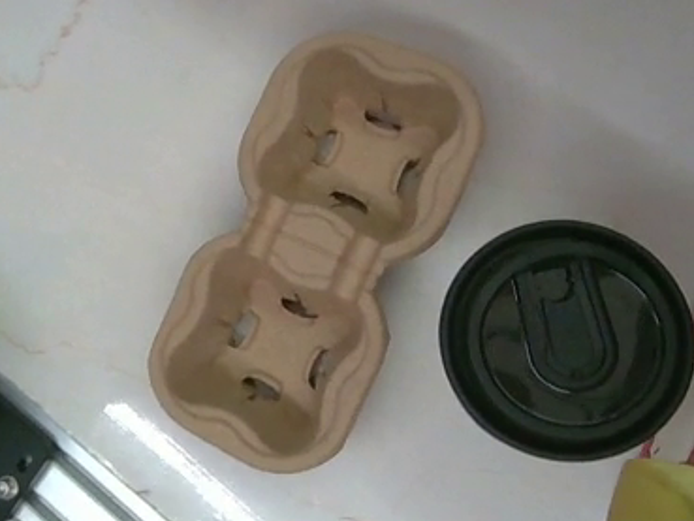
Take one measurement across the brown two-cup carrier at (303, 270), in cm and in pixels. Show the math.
Physical size ≈ 21.0 cm
Opposite edges: (222, 451), (404, 50)
Apparent size = √((404 − 222)² + (451 − 50)²) = 440 px
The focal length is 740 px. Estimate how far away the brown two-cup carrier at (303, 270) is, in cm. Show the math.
Distance from the camera = focal length × physical size ÷ apparent size = 740 × 21.0 ÷ 440 = 35.3 cm
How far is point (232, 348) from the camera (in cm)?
39.7
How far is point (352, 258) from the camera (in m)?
0.352
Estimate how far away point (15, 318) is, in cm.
44.8
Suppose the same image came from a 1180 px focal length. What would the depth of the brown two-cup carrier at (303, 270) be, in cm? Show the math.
Distance from the camera = focal length × physical size ÷ apparent size = 1180 × 21.0 ÷ 440 = 56.3 cm
